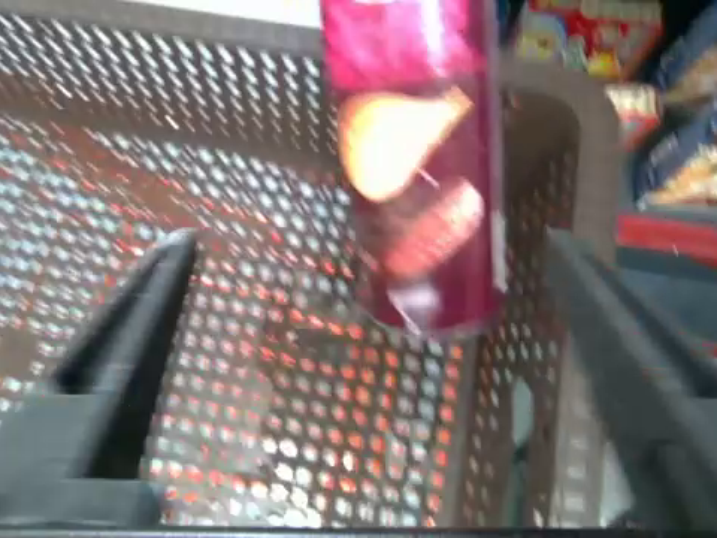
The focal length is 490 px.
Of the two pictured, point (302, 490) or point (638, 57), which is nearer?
point (302, 490)

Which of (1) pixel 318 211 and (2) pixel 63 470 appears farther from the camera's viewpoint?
(1) pixel 318 211

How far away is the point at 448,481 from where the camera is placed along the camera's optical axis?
0.828 feet

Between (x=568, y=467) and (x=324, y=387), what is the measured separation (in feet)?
0.423

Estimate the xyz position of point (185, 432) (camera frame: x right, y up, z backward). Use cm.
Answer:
(-9.4, -8.9, -25.9)

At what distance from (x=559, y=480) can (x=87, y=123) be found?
32.3cm

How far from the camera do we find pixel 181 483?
0.251m

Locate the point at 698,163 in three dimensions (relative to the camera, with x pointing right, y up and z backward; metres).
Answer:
(0.343, 0.107, -0.515)

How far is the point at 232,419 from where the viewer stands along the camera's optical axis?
0.263 meters

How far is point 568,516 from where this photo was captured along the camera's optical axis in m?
0.178

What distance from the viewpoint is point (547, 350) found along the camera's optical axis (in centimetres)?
20.7

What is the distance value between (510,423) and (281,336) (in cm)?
12.7

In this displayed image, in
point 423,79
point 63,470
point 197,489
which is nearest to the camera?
point 63,470

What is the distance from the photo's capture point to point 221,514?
251 mm

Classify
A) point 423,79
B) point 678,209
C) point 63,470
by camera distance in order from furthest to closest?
point 678,209, point 423,79, point 63,470

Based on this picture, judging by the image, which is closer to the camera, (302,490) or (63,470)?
(63,470)

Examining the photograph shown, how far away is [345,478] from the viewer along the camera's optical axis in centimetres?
25.8

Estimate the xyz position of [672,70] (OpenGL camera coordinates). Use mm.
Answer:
(375, 237, -609)

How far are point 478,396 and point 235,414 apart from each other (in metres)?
0.131

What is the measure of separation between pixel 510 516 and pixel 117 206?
26.7 centimetres

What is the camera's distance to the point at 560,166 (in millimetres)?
235

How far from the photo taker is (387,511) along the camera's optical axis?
0.833ft

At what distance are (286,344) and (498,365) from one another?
11.3cm
